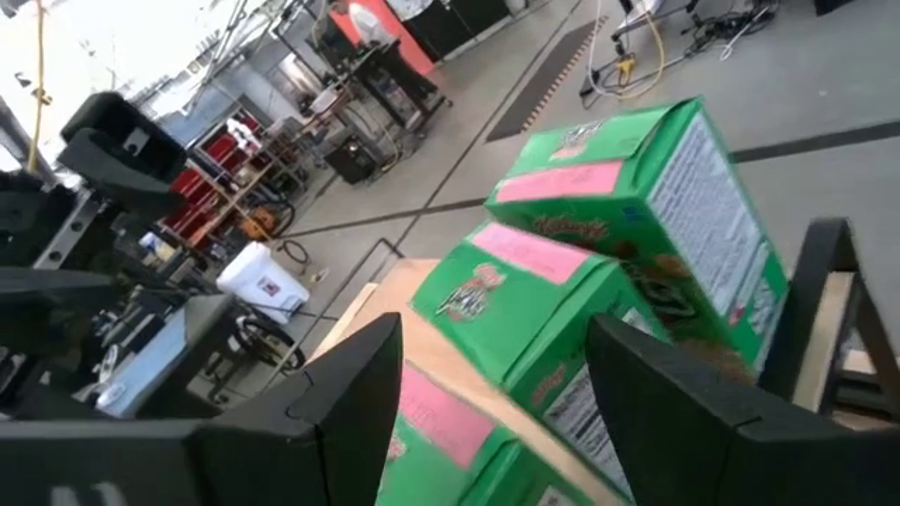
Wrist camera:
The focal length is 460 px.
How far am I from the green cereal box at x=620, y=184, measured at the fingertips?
2 in
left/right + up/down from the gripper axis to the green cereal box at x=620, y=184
right by 1 in and up by 1 in
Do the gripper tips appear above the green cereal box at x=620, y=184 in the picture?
no
